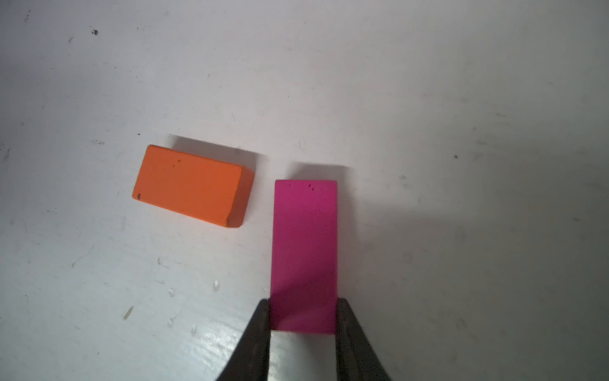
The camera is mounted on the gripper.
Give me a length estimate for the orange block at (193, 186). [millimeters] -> That's around 61 mm.
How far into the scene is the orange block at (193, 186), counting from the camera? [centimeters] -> Estimated at 10.7 cm.
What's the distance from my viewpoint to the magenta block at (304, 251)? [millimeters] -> Its depth is about 91 mm.
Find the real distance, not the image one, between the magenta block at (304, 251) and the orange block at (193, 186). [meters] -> I get 0.064 m.
